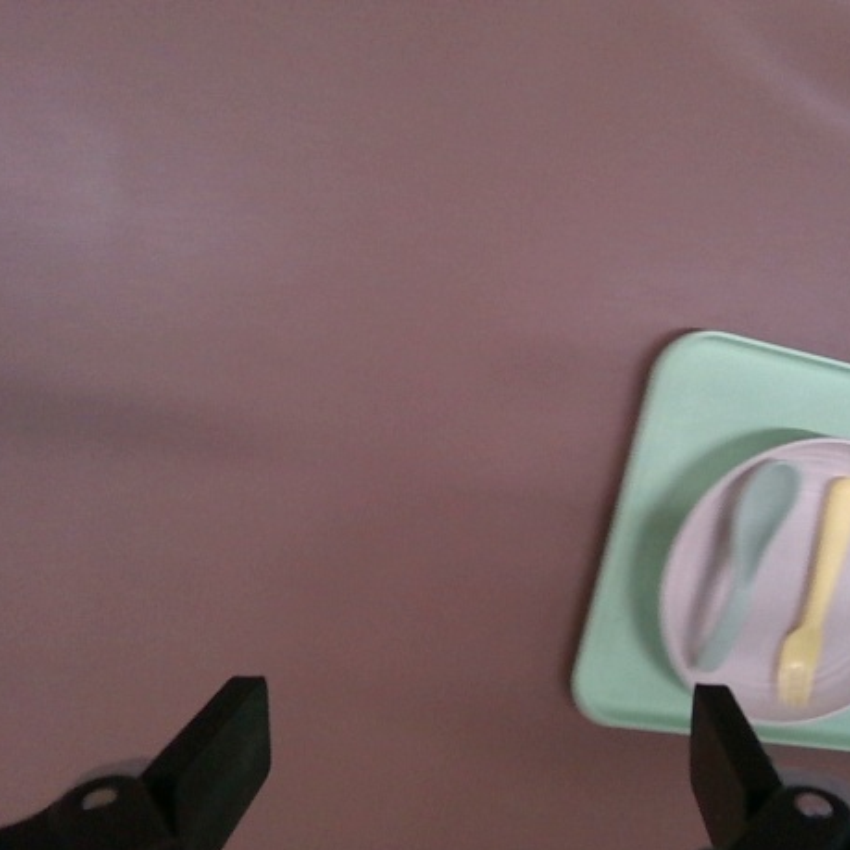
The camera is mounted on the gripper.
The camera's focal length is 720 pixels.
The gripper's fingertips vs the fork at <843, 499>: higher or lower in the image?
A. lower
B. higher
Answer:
A.
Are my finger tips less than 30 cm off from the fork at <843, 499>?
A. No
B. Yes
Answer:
A.
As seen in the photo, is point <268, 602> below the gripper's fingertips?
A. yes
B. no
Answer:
B.
